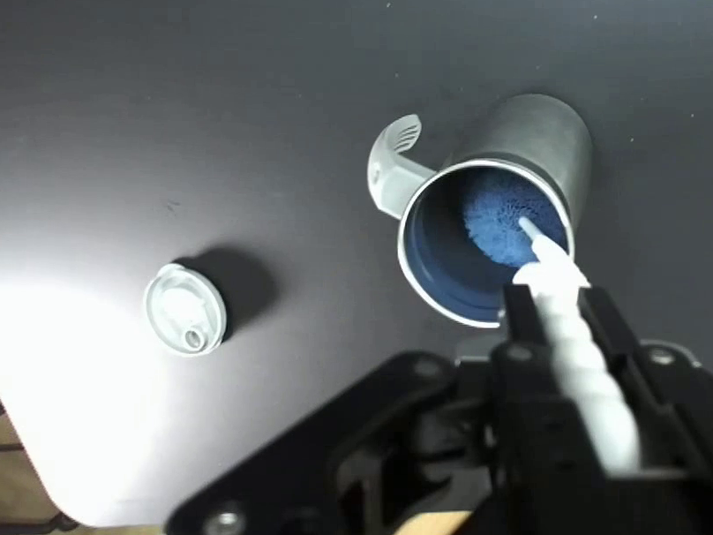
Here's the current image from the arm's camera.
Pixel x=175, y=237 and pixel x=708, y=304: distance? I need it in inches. 19.2 inches
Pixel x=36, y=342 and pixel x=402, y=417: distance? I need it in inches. 29.6 inches
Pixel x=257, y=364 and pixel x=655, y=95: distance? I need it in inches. 17.6 inches
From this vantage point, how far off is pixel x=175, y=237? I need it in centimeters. 65.3 centimeters
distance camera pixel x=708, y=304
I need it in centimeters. 50.1 centimeters
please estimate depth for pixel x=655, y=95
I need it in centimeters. 46.1 centimeters
